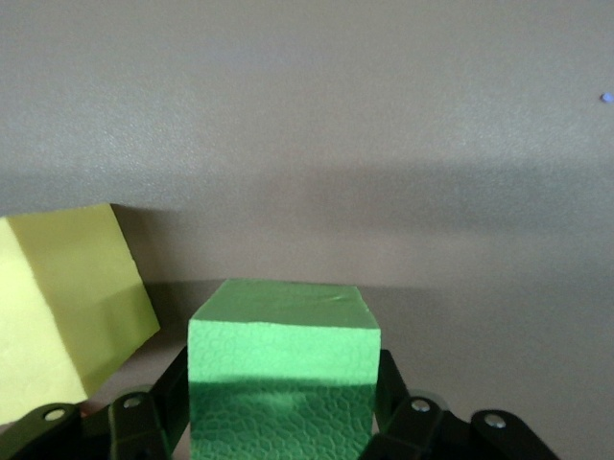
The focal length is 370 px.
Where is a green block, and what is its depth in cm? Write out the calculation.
Position in the image: (284, 354)
Opposite edges: (188, 369), (377, 369)
Size in pixels = 377 - 188 = 189 px
True size ≈ 6.0 cm
Distance = focal length × true size / size in pixels = 370 × 6.0 / 189 = 11.7 cm
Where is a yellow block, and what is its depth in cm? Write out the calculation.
Position in the image: (78, 313)
Opposite edges: (58, 211), (83, 400)
Size in pixels = √((83 - 58)² + (400 - 211)²) = 191 px
True size ≈ 6.7 cm
Distance = focal length × true size / size in pixels = 370 × 6.7 / 191 = 13.0 cm
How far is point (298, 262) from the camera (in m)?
0.172
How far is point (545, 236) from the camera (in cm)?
16.9
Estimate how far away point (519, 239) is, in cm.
16.9
